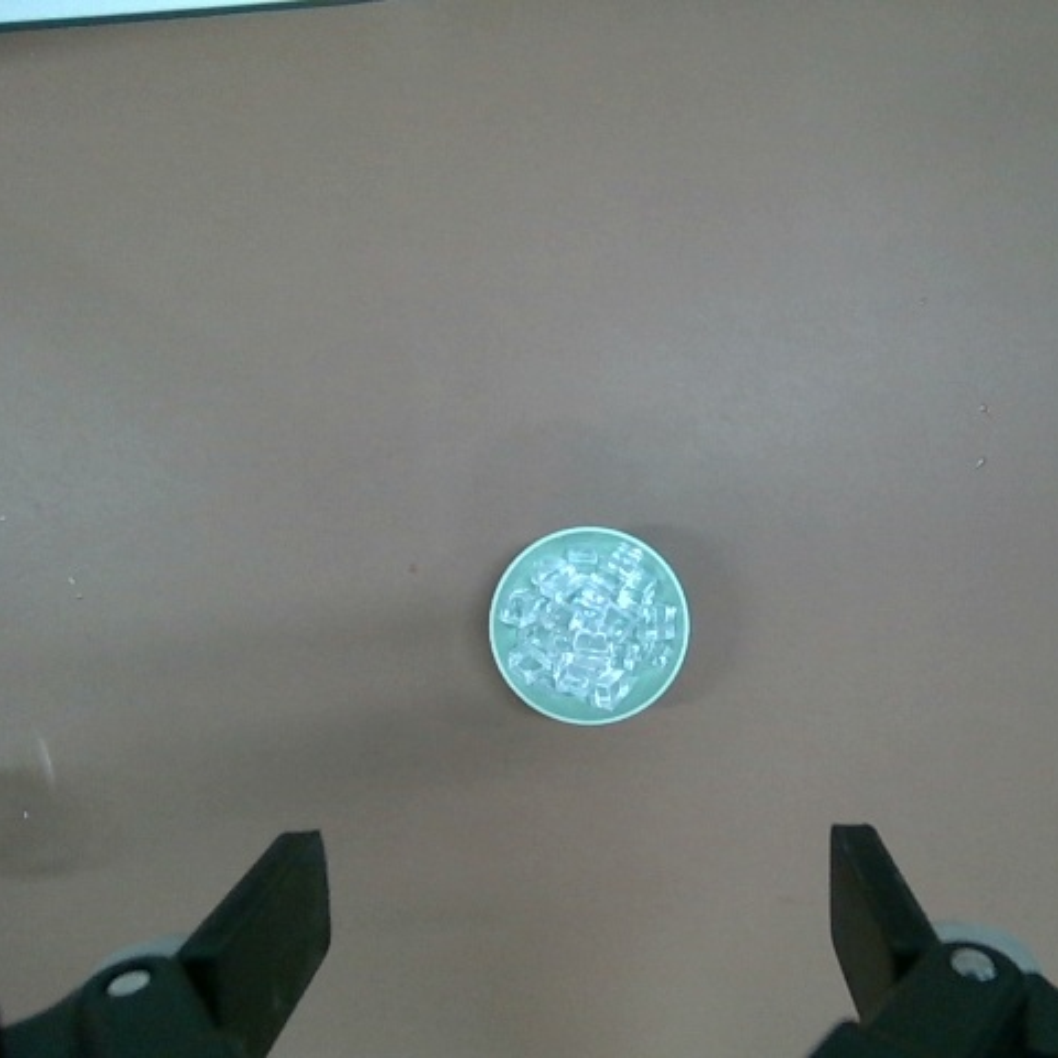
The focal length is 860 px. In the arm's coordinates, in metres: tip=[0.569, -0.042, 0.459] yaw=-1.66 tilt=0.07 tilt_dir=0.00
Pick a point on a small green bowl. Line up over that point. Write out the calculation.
Small green bowl: pixel (653, 684)
Where the gripper would land: (618, 593)
Gap right in the picture ~ 0.024 m
Gap up in the picture ~ -0.061 m
Picture right, in the arm's axes = (cos(yaw), sin(yaw)) = (cos(-1.66), sin(-1.66)) = (-0.089, -0.996)
Picture up, in the arm's axes = (-sin(yaw), cos(yaw)) = (0.996, -0.089)
Move = gap right * picture right + gap up * picture up = 0.024 * (-0.089, -0.996) + (-0.061) * (0.996, -0.089) = (-0.063, -0.018) m
Goal = tip + move = (0.569, -0.042) + (-0.063, -0.018) = (0.506, -0.060) m
Length of the move = sqrt((-0.063)**2 + (-0.018)**2) = 0.066 m
Lined up before the move (within 0.02 m)? 0.066 >= 0.02, so no
